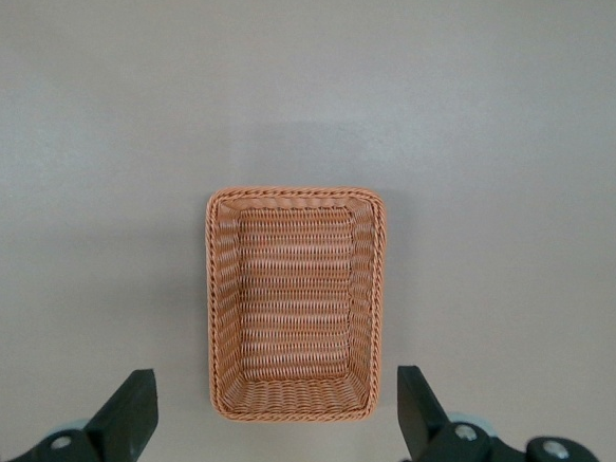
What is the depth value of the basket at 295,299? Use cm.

62.5

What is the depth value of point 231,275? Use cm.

60.3

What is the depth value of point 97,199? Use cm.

60.7

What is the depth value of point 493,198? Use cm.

61.2

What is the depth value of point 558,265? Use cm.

62.5

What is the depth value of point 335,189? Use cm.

54.9

